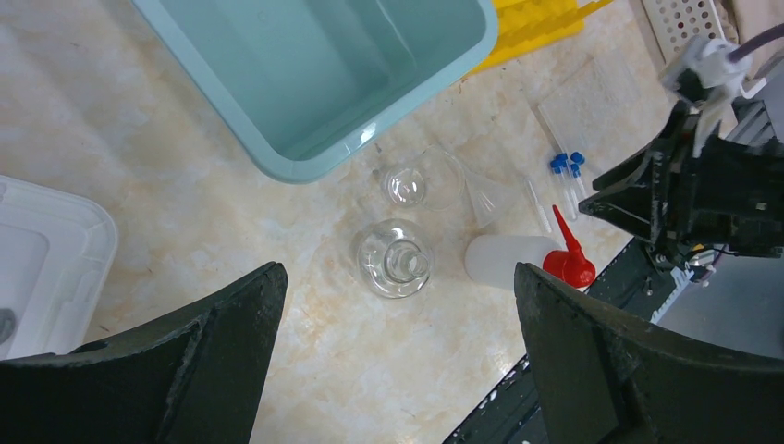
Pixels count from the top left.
How much approach distance remains between the fingertips and the teal bin seen at (312,69), in cm? Reply in plain English. -> About 28.3 centimetres, forward only.
How far in front of the tool tip does the white lid seen at (58,230) sit along the approach axis, ignoring sideways offset, in cm? Reply in plain English. -> Roughly 11.0 centimetres ahead of the tips.
Horizontally speaking, is the white lid seen at (58,230) right of the tool tip? Reply YES or NO. -> NO
Say whether the teal bin seen at (312,69) is left of the gripper. Reply YES or NO. -> YES
